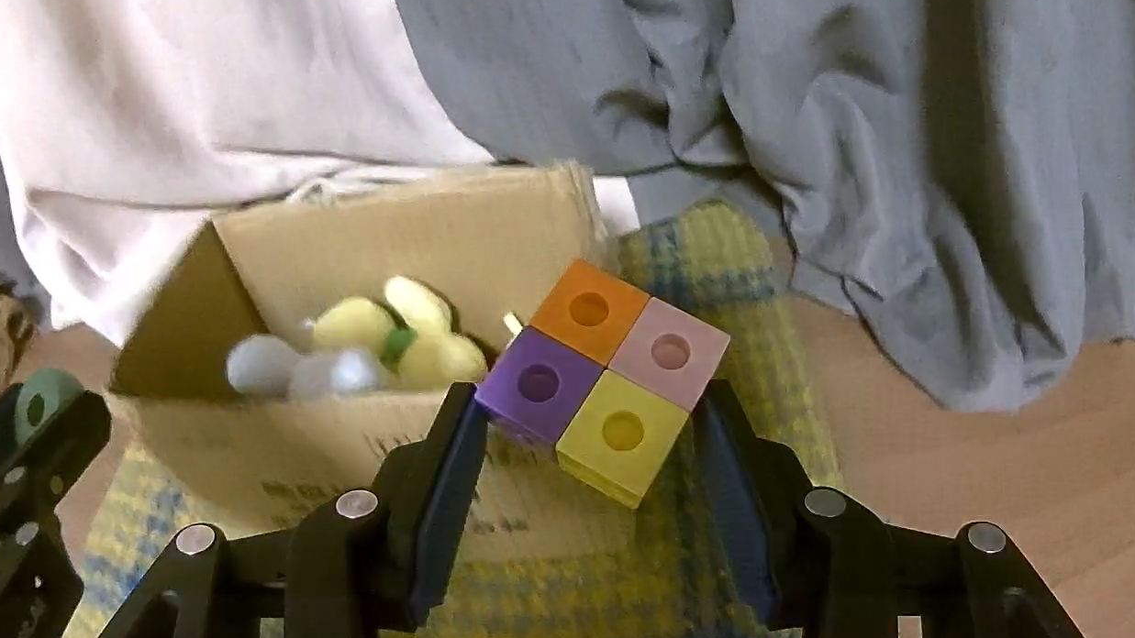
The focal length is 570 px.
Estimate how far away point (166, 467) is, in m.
0.203
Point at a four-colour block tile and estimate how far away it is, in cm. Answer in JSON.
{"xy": [536, 388], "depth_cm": 11.1}
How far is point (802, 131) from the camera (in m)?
0.367
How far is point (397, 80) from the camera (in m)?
0.438
